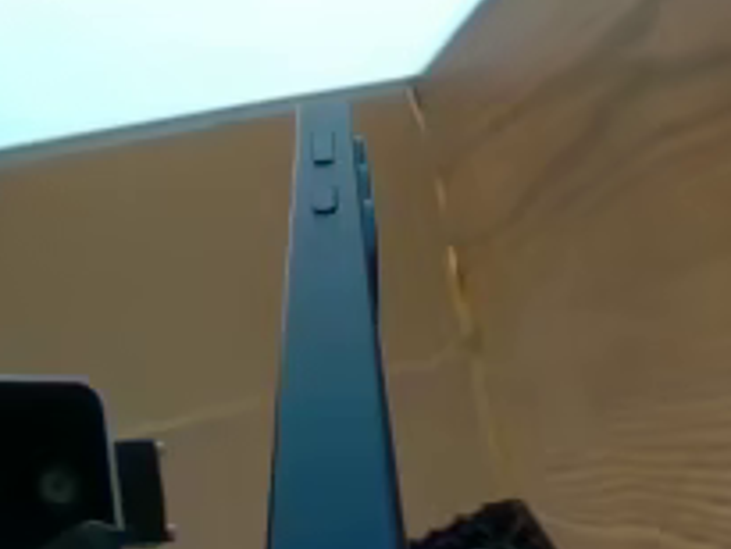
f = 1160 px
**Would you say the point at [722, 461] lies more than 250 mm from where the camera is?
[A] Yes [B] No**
[A]

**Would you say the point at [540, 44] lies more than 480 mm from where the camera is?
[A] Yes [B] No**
[A]

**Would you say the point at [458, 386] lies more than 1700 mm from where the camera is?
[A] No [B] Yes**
[A]

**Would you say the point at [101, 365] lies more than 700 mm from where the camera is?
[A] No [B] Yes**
[B]

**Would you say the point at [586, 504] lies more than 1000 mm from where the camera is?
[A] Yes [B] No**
[B]

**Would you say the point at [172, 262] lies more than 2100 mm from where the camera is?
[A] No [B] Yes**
[A]

